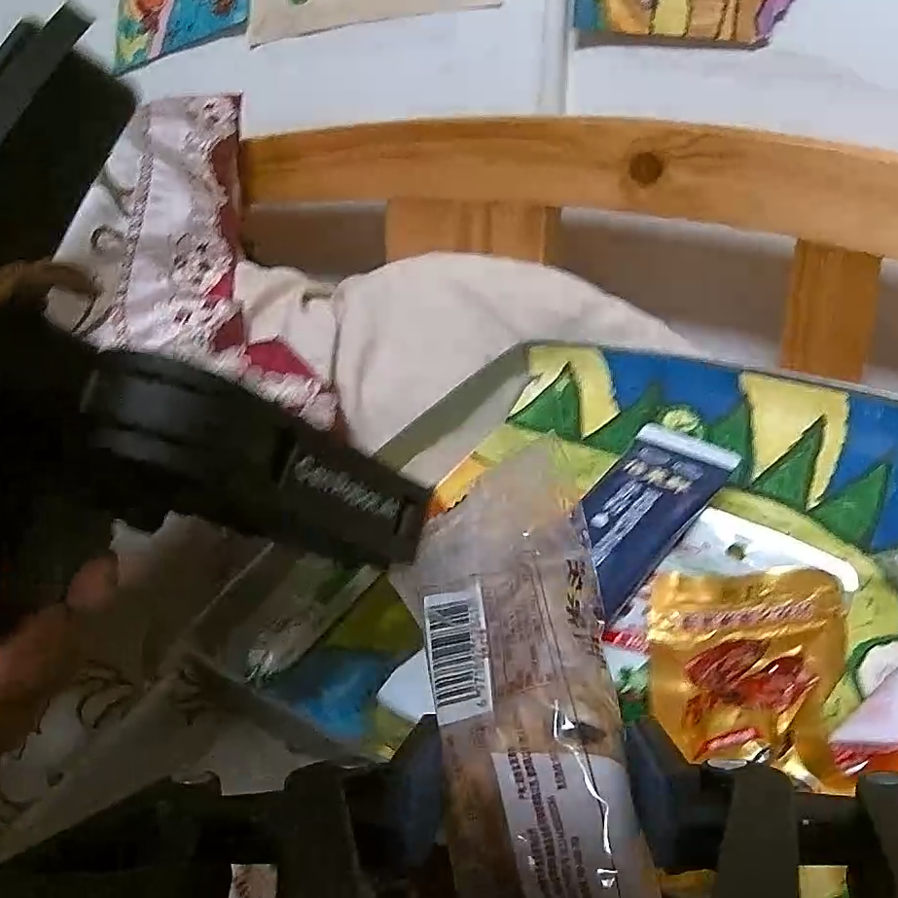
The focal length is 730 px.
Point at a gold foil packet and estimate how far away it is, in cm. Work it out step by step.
Pixel: (744, 653)
Opposite edges: (650, 670), (843, 664)
Size in pixels = √((843 - 650)² + (670 - 664)²) = 193 px
Actual size ≈ 5.7 cm
Depth = focal length · actual size / size in pixels = 730 · 5.7 / 193 = 21.6 cm
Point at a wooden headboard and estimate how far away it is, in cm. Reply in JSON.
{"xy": [626, 165], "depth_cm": 34.8}
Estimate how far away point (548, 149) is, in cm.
36.3
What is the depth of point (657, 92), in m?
0.378
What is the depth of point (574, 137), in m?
0.353
